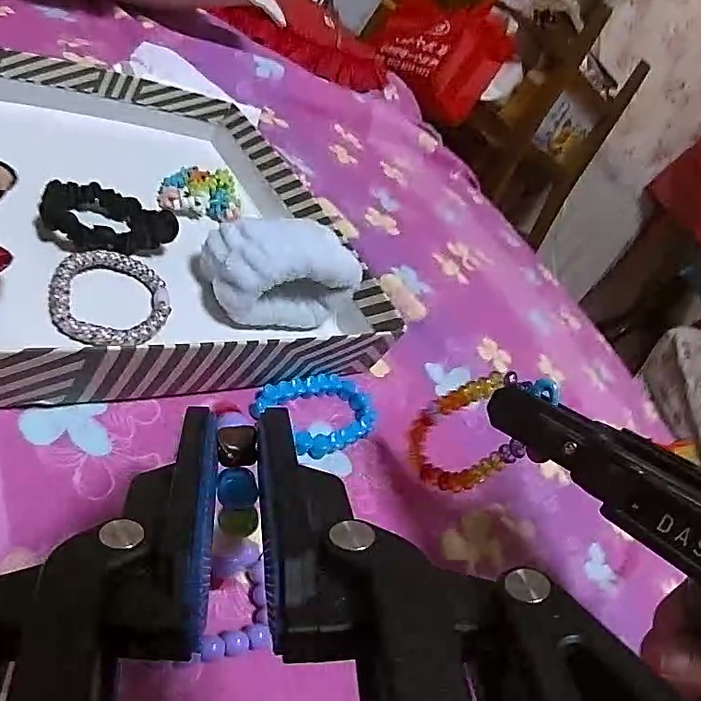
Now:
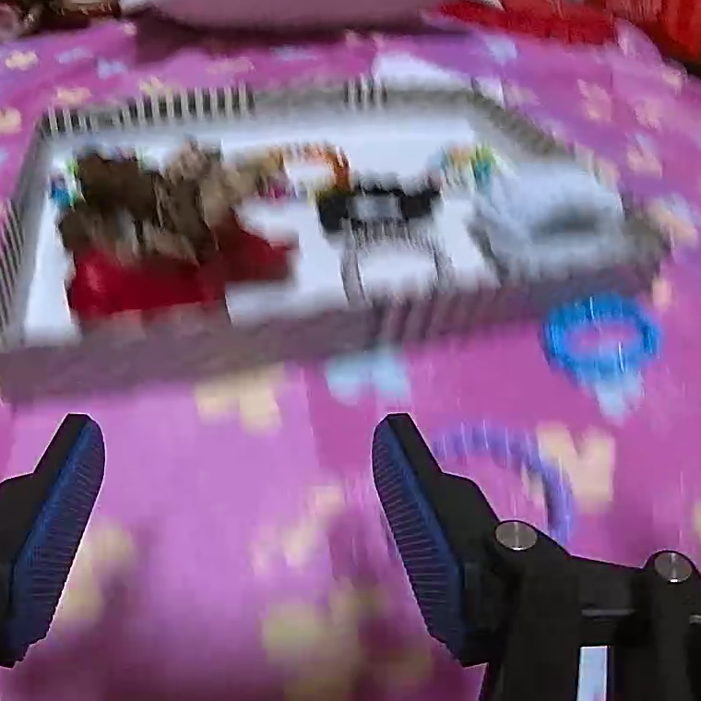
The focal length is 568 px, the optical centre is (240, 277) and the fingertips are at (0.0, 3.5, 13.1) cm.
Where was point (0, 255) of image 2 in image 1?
out of view
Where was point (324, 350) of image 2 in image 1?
[21, 400]
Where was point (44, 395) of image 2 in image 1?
out of view
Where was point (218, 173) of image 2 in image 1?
out of view
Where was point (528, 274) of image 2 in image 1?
[250, 330]
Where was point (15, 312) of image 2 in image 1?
out of view
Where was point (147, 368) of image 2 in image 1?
out of view
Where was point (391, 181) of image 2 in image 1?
[123, 195]
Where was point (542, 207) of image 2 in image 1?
[276, 254]
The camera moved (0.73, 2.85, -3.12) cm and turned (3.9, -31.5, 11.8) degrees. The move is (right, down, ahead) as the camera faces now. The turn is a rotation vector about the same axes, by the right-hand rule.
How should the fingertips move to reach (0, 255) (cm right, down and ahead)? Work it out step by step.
Match in image 1: out of view, so can't triangulate
Depth by eye ≈ 23.2 cm
Right of the camera ≈ -10.5 cm
Down from the camera ≈ -1.0 cm
Offset = (right, down, depth) − fingertips = (-10.5, -1.0, 23.2) − (0.0, 3.5, 13.1) = (-10.5, -4.5, 10.1) cm
Is that point where the fingertips would close? no
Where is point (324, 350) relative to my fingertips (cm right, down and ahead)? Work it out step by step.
Match in image 1: (21, 400)
Lens distortion: noticeable, but triangulation still works here
Corrected for the turn = (21, 400) rotated by (-3.9, 31.5, -11.8) degrees = (375, 445)
Disparity in y = 445 − 350 = 95 px
Pixels from centre = 445 − 277 = 168 px
Depth = (focal length × move down − pixels from centre × move ahead) ÷ disparity = (568 × 2.85 − 168 × (-3.12)) ÷ 95 = (1618.8 − (-524.16)) ÷ 95 = 2142.96 ÷ 95 = 22.6 cm
Right of the camera = (x − centre x) × depth ÷ focal length = (324 − 240) × 22.6 ÷ 568 = 3.3 cm
Down from the camera = (y − centre y) × depth ÷ focal length = (350 − 277) × 22.6 ÷ 568 = 2.9 cm
Offset = (right, down, depth) − fingertips = (3.3, 2.9, 22.6) − (0.0, 3.5, 13.1) = (3.3, -0.6, 9.5) cm
Is that point where the fingertips would close? no
